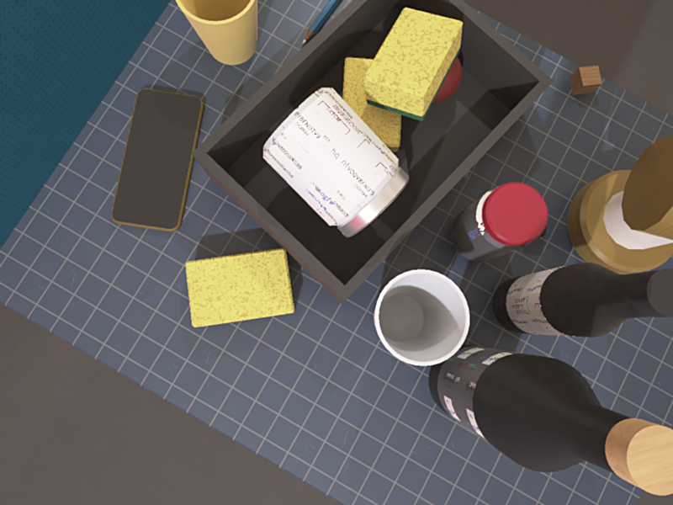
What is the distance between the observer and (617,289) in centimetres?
33.6

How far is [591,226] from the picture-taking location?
1.686 ft

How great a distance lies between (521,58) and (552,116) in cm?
10.3

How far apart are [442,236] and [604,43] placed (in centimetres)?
129.0

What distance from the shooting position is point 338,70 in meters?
0.56

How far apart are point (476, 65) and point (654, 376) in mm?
386

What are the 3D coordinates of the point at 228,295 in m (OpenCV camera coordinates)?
(-0.107, 0.042, 0.494)

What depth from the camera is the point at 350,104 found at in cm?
50.1

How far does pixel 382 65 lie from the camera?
1.515 feet

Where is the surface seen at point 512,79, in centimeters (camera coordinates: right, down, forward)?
(18.4, -18.1, 51.9)

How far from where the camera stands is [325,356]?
1.706ft

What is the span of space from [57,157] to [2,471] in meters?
0.88

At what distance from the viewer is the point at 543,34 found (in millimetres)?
1461

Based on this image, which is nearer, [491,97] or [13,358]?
[491,97]

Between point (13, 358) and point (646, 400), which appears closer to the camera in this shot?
point (646, 400)

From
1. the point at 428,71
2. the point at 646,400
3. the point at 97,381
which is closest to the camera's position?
the point at 428,71

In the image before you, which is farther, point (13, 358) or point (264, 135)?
point (13, 358)

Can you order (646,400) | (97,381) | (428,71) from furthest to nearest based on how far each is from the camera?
(97,381), (646,400), (428,71)

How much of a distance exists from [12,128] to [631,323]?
0.86 m

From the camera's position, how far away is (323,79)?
55.9cm

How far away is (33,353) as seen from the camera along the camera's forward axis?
1282 millimetres

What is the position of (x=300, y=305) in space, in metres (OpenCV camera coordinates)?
(-0.038, 0.056, 0.526)

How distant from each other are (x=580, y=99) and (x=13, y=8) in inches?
27.88
